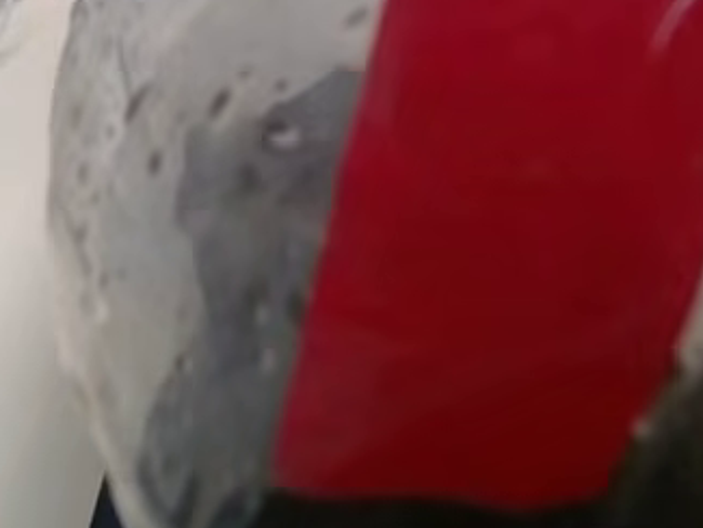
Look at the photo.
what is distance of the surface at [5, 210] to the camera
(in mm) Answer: 242
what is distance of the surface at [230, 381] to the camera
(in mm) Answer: 112
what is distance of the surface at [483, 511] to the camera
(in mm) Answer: 90
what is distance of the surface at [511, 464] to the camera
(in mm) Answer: 89
